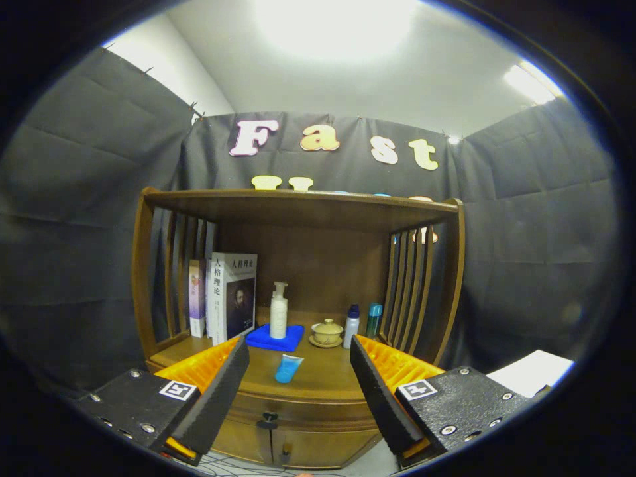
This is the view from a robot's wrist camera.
- Range to the countertop at (326, 379)?
A: 34.5 centimeters
B: 64.1 centimeters
- A
- how much further is the surface at (422, 228) than the tube at (288, 368) from the cam
A: 20.0 centimeters
B: 36.1 centimeters
C: 11.1 centimeters
D: 6.2 centimeters
- C
- The surface at (309, 393) and the countertop at (326, 379): distance?
A: 2.7 centimeters
B: 6.4 centimeters
C: 4.2 centimeters
D: 1.8 centimeters
- B
- What is the distance between the tube at (288, 368) and the surface at (474, 311), measured point to point?
A: 104.3 centimeters
B: 184.5 centimeters
- A
